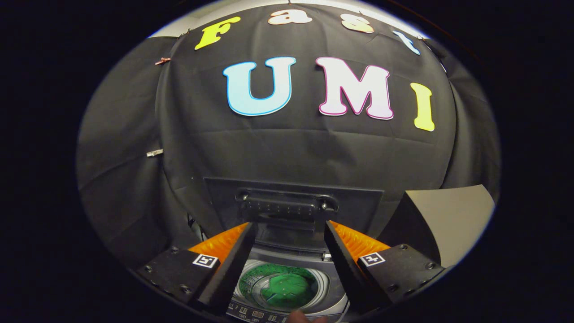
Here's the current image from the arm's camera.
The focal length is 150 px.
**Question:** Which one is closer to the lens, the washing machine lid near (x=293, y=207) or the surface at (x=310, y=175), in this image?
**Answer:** The washing machine lid near (x=293, y=207).

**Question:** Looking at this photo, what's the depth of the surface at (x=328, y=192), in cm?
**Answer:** 25.1 centimeters.

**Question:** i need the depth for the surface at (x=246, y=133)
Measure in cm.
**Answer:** 61.6 centimeters.

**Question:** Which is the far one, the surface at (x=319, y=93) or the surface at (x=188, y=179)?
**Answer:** The surface at (x=188, y=179).

